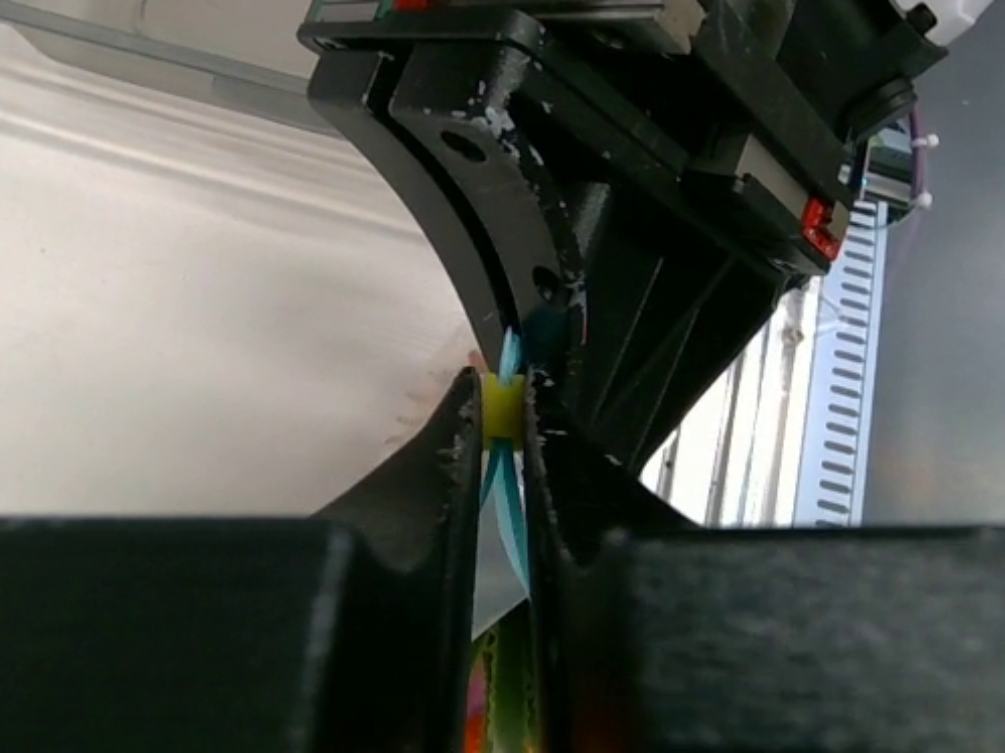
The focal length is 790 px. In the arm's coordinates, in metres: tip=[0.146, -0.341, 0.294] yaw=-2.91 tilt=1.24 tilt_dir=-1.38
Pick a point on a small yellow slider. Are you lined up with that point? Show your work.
Small yellow slider: at (500, 405)
Where the gripper would land if lowered straight down: (447, 513)
Offset right in the image ≈ 0.000 m
Offset up in the image ≈ -0.005 m (measured in the arm's xy plane; from this camera angle, the point appears above the landing spot)
Image right, in the arm's axes = (cos(yaw), sin(yaw)) = (cos(-2.91), sin(-2.91)) = (-0.973, -0.230)
Image up, in the arm's axes = (-sin(yaw), cos(yaw)) = (0.230, -0.973)
Move = offset right * image right + offset up * image up = 0.000 * (-0.973, -0.230) + (-0.005) * (0.230, -0.973) = (-0.001, 0.005) m
Goal = tip + move = (0.146, -0.341) + (-0.001, 0.005) = (0.145, -0.336) m
Length of the move = sqrt((-0.001)^2 + 0.005^2) = 0.005 m
Lined up (within 0.02 m)? 0.005 < 0.02, so yes
